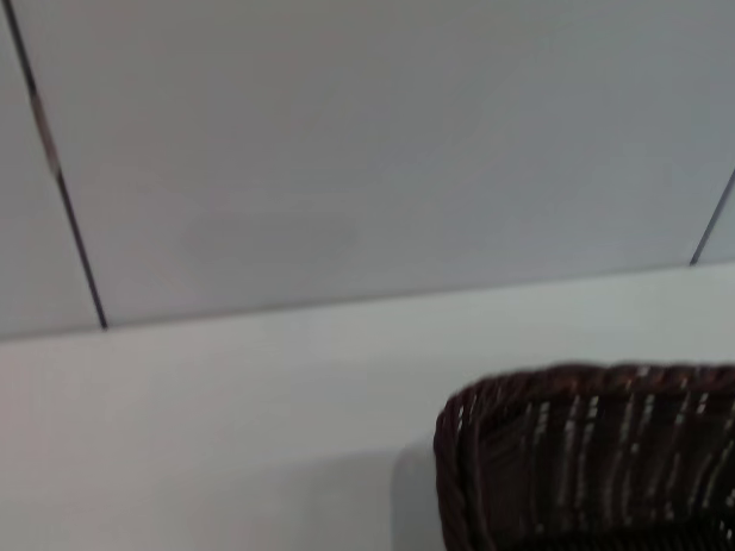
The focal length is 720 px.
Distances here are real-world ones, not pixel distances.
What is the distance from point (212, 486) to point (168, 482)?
2.4cm

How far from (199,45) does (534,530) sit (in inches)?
12.10

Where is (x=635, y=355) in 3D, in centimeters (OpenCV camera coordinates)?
(17.6, 5.3, 48.2)

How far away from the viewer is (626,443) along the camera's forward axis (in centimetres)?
39.6

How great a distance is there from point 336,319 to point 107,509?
7.35 inches

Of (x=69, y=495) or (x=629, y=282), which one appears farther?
(x=629, y=282)

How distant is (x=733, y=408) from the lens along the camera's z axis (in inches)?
15.78

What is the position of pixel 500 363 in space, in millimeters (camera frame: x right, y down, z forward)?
(87, 57, 473)

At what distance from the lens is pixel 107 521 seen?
38.0 centimetres

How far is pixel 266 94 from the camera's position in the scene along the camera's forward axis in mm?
393

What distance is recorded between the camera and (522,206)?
480 millimetres

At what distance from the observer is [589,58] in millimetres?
411

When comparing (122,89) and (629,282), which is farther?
(629,282)

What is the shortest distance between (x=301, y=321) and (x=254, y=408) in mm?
79

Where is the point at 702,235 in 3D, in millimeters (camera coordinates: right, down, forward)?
(240, -29, 528)

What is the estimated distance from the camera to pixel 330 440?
16.59 inches

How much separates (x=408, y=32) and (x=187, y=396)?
0.816ft

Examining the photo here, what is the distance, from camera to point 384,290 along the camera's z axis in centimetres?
51.4

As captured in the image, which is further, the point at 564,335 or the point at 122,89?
the point at 564,335

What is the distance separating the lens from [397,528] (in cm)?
37.9

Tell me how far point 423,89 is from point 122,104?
16.2 cm
